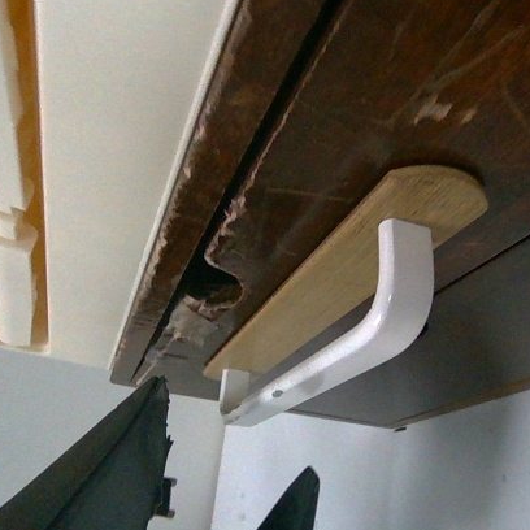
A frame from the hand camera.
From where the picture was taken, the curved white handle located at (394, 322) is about 4.5in away.
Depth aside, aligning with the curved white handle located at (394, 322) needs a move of 0.4in to the right and 0.0in up.
